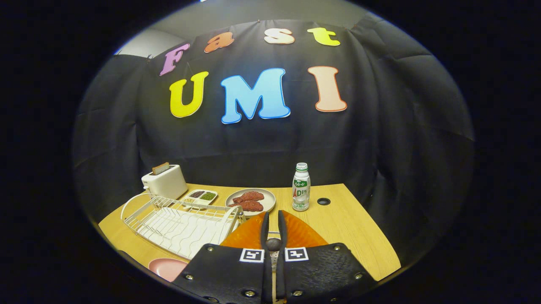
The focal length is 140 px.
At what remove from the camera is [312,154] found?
664 mm

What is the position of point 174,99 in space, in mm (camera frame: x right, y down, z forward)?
(-641, -431, 637)

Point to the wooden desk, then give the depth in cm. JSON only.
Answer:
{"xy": [359, 240], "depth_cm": 26.0}

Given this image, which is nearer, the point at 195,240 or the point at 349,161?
the point at 195,240

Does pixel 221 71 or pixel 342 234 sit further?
pixel 221 71

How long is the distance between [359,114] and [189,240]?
0.95 meters

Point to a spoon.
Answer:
(273, 253)

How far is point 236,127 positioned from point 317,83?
0.48 metres

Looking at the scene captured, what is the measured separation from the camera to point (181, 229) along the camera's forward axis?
1.088 feet

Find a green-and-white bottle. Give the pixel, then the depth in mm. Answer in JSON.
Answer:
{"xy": [301, 188], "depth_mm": 439}

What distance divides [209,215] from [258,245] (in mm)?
472

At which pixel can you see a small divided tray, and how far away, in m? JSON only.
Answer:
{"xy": [200, 196], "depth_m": 0.575}

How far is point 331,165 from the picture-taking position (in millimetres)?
672

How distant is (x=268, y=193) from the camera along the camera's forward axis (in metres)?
0.59

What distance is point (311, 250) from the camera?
0.06m

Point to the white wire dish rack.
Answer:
(182,221)

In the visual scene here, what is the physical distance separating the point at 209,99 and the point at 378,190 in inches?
45.41

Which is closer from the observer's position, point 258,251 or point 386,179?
point 258,251

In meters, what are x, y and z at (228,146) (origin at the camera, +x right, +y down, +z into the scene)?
(-0.242, -0.065, 0.694)

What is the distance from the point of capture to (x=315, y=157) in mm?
666

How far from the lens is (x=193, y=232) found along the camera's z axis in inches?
13.09

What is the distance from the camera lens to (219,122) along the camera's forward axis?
0.67 metres

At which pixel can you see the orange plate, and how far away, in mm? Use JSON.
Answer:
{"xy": [302, 234], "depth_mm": 91}
